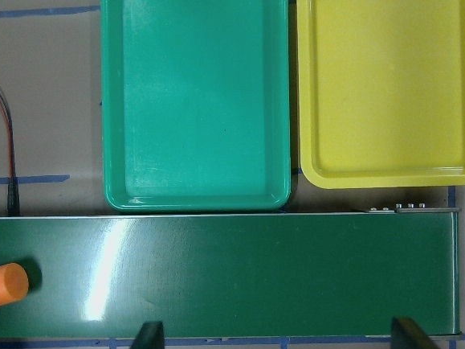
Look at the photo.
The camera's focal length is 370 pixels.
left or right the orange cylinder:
Left
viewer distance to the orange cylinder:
44 centimetres
